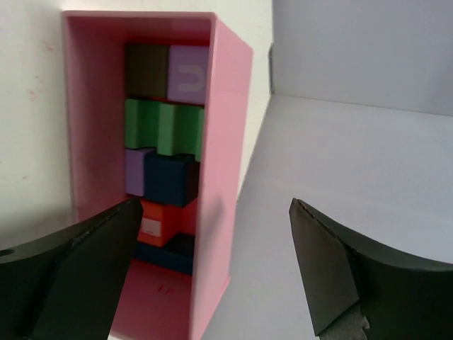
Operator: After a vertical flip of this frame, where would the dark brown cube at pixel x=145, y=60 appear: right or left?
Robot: Left
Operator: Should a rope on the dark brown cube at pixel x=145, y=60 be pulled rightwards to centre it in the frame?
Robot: Yes
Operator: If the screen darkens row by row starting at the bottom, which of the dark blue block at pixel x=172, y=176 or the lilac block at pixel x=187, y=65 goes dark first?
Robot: The dark blue block
